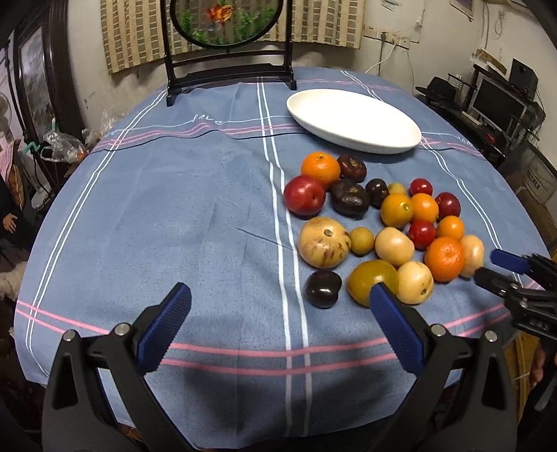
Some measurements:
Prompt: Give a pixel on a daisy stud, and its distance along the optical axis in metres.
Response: This image doesn't seem to have a daisy stud in it.

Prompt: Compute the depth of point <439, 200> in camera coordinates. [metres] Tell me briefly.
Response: 0.215 m, roughly.

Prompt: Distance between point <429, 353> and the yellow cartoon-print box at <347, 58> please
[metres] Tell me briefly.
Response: I can't spot any yellow cartoon-print box.

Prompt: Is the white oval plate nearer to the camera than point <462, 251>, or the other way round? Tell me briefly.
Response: Point <462, 251>, by the look of it.

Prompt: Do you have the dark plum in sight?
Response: yes

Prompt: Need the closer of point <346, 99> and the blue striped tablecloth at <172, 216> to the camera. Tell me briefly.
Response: The blue striped tablecloth at <172, 216>, by the look of it.

